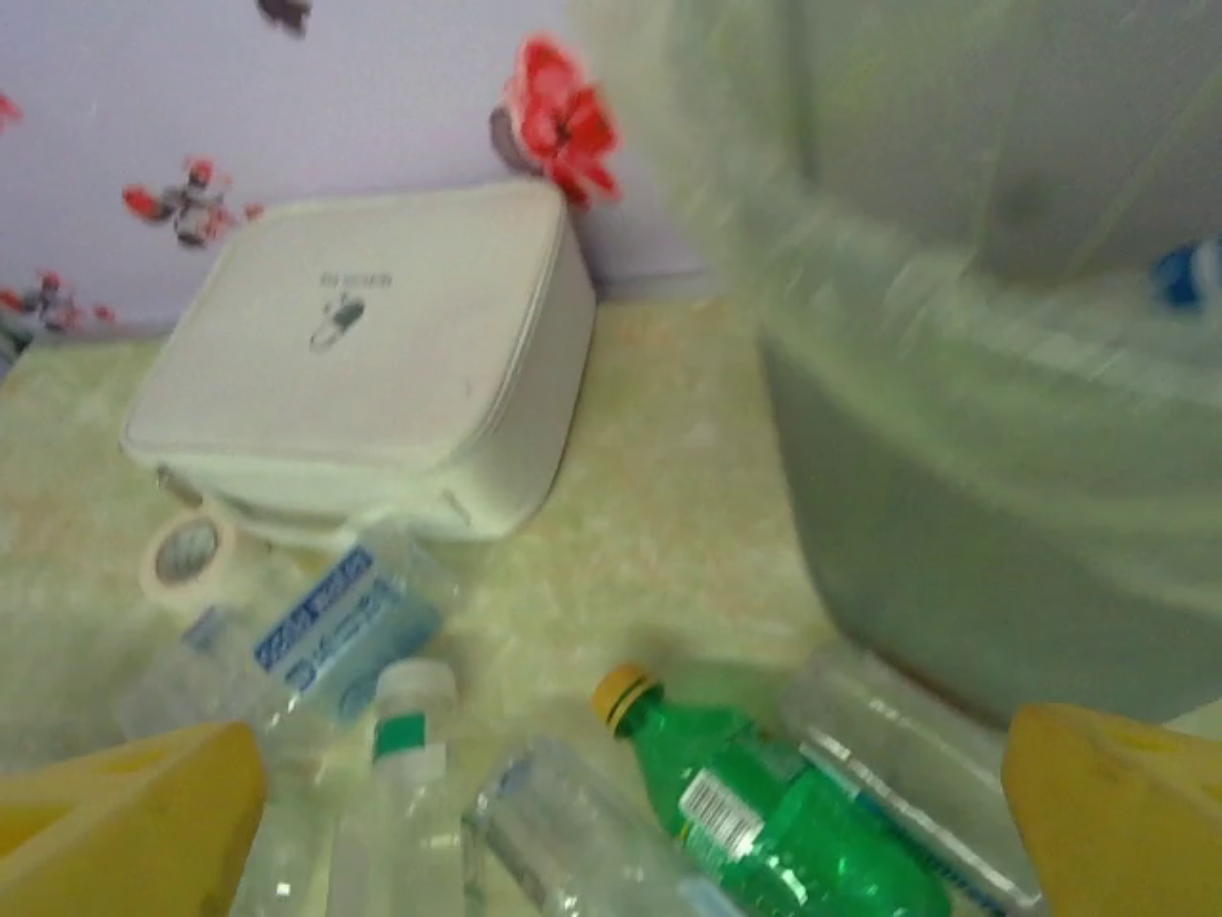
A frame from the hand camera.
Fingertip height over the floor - 0.28 m
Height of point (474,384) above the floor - 0.09 m
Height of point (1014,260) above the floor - 0.09 m
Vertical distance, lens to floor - 0.38 m
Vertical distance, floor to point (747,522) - 0.00 m
